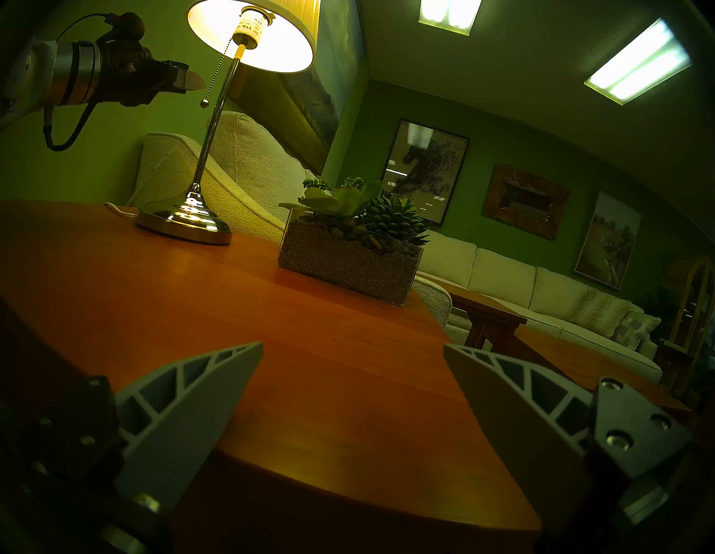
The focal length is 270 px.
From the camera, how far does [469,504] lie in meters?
0.095

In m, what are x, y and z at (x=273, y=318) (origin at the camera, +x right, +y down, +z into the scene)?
(-0.066, 0.038, 0.220)

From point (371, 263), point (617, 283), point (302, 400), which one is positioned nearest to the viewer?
point (302, 400)

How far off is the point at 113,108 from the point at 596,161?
4.056 m

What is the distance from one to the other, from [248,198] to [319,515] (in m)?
0.738

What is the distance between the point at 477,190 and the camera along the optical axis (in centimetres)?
281.3

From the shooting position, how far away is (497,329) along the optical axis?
3.321ft

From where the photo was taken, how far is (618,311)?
2100 millimetres

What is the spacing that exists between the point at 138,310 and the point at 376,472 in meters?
0.170

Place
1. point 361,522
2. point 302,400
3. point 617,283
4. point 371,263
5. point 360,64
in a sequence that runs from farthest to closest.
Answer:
1. point 617,283
2. point 360,64
3. point 371,263
4. point 302,400
5. point 361,522

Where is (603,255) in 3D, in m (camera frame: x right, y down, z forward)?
(2.864, -0.199, 2.687)

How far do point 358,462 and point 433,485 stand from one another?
0.033 metres

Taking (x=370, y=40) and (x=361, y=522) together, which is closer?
(x=361, y=522)

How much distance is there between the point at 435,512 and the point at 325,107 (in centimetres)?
216.0

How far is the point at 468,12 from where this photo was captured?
4.767ft

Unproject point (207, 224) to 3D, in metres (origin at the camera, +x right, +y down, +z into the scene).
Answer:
(-0.216, -0.071, 0.389)

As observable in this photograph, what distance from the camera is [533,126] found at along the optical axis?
8.687 feet

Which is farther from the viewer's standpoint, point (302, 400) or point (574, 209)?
point (574, 209)

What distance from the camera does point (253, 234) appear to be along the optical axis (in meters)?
0.662

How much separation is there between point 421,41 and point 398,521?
292.5cm

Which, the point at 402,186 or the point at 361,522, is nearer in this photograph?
the point at 361,522

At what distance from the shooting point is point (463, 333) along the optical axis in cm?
211.0

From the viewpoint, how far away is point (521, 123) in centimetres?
267.5
